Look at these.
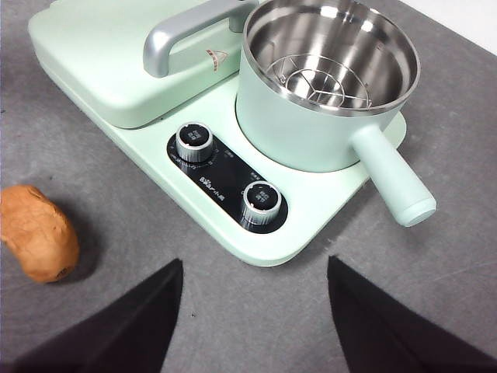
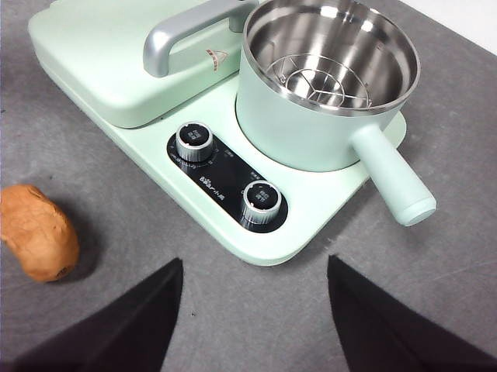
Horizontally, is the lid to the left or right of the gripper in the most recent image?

left

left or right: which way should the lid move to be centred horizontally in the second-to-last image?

right

